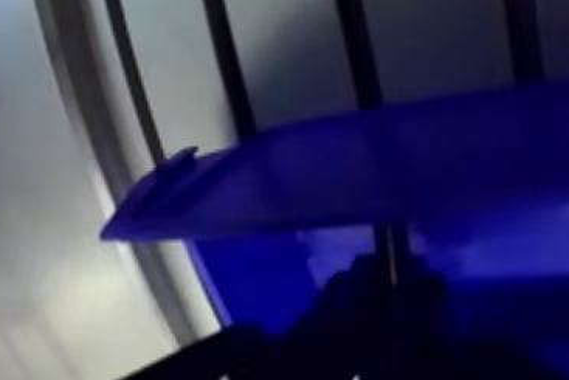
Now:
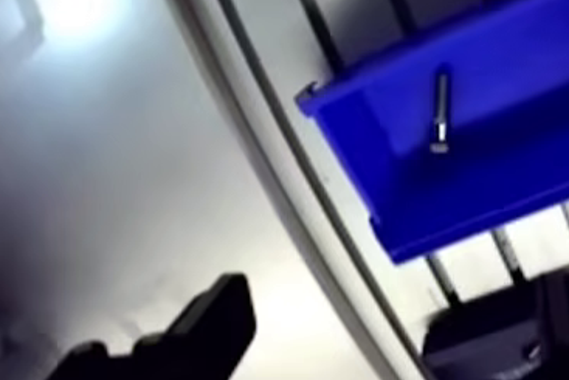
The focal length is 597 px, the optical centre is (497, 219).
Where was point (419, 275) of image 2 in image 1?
out of view
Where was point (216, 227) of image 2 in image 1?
[83, 282]
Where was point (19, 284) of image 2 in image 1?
out of view
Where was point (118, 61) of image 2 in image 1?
out of view
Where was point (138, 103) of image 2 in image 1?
[1, 93]
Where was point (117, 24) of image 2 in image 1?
out of view
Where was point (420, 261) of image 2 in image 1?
out of view
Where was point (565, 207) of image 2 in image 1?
out of view
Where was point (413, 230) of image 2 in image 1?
out of view
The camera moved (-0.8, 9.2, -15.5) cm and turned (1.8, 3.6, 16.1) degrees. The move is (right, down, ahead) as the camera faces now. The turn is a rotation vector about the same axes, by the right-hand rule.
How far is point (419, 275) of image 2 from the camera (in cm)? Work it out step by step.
Same point in image 1: out of view, so can't triangulate
Estimated depth ≈ 41.3 cm
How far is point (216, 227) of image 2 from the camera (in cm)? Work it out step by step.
Same point in image 1: (83, 282)
Lens distortion: too large to triangulate
Estimated depth ≈ 38.4 cm
